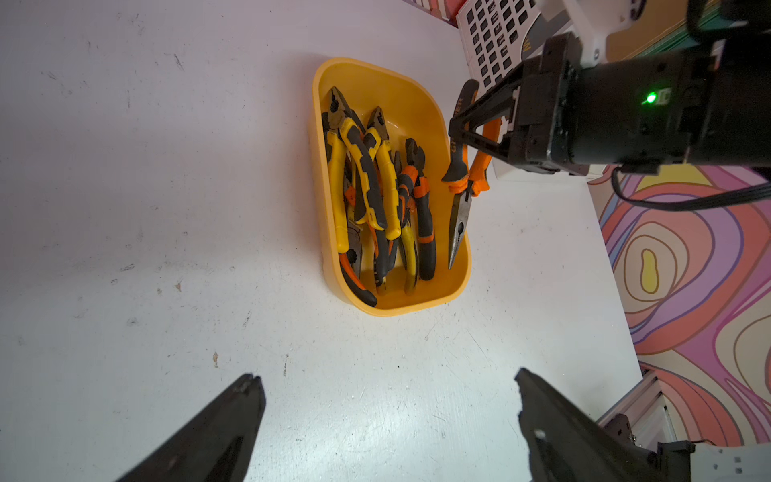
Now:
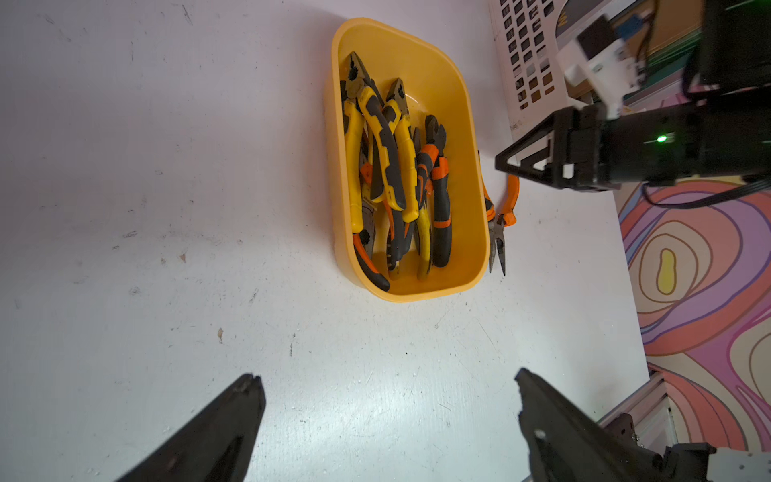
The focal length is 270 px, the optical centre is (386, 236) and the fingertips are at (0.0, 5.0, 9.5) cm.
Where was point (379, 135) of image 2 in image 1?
[360, 162]
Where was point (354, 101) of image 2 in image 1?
[336, 131]
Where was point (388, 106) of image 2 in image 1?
[368, 134]
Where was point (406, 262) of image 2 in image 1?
[393, 277]
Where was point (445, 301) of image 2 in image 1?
[433, 313]
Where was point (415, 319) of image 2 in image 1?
[405, 332]
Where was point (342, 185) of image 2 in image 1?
[327, 209]
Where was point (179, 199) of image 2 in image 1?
[173, 231]
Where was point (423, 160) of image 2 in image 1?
[403, 181]
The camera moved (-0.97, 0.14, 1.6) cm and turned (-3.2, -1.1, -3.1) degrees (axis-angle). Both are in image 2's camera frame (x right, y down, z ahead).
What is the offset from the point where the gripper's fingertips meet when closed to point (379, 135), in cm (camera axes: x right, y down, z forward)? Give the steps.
Match in image 1: (360, 162)
Lens distortion: small
Corrected for the turn = (360, 162) rotated by (3.2, 1.1, 3.1) degrees = (369, 144)
Shift in x = 369 − 379 = -10 px
Pixels from centre = 369 − 386 = -17 px
Depth = (focal length × move right − pixels from centre × move ahead) / shift = (270 × (-0.97) − (-17) × 1.6) / (-10) = (-261.9 − (-27.2)) / (-10) = -234.7 / (-10) = 23.5 cm
Right of the camera ≈ -0.6 cm
Down from the camera ≈ -8.2 cm
From the fingertips = (right, down, depth) − fingertips = (-0.6, -8.2, 23.5) − (0.0, 5.0, 9.5) = (-0.6, -13.2, 14.0) cm
Between the fingers? no
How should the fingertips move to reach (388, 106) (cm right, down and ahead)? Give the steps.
Match in image 1: (368, 134)
Lens distortion: small, but non-square pixels can throw off triangulation
Depth ≈ 27.6 cm
Right of the camera ≈ 0.2 cm
Down from the camera ≈ -12.5 cm
From the fingertips = (right, down, depth) − fingertips = (0.2, -12.5, 27.6) − (0.0, 5.0, 9.5) = (0.2, -17.5, 18.1) cm
Between the fingers? no
